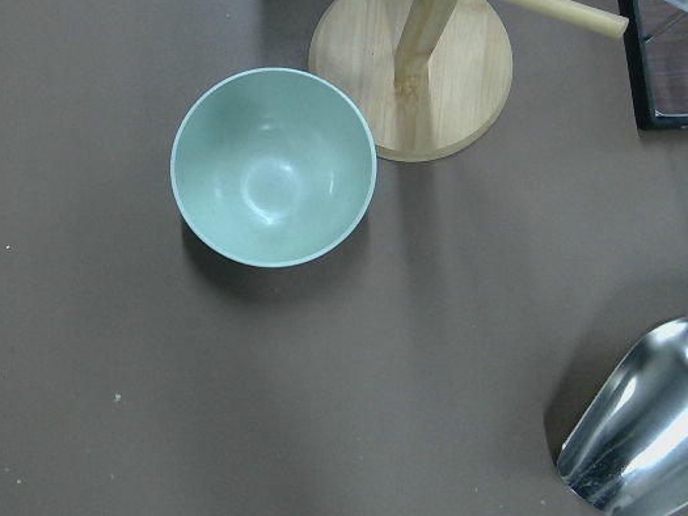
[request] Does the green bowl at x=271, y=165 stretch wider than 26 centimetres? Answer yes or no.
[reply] No.
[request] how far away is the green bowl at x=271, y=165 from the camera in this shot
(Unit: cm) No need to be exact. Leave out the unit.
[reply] 44
